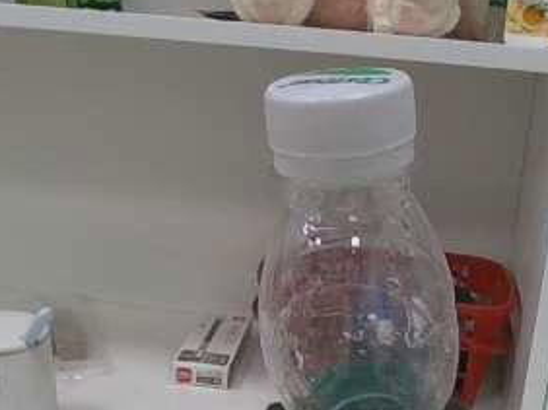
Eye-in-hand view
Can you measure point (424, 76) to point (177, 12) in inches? 11.0 inches
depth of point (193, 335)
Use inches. 31.8 inches
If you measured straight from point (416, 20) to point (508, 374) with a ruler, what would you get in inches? 13.6 inches
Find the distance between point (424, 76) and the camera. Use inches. 31.8 inches
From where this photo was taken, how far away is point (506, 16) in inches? 23.7 inches
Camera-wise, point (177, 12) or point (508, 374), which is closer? point (508, 374)
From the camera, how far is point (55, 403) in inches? 25.1 inches
